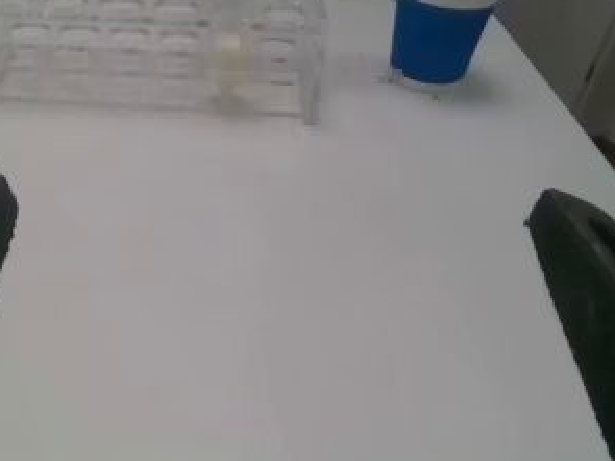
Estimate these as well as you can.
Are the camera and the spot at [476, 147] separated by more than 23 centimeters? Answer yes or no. yes
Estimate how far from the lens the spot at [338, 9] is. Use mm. 650 millimeters
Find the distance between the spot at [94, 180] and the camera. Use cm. 39.8 centimeters
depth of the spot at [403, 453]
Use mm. 290 millimeters
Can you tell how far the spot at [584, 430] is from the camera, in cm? 31.3 centimeters
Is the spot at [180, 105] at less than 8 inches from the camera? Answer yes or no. no
